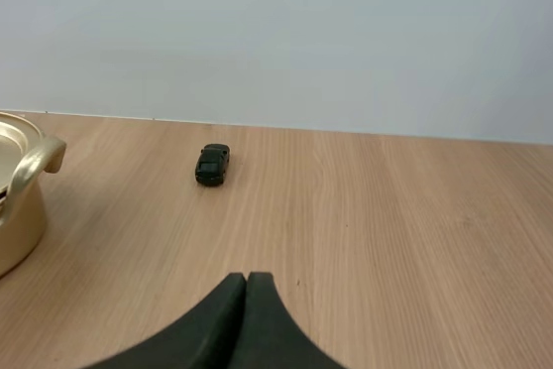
The physical width of the small black car comes out to 3.0 cm.
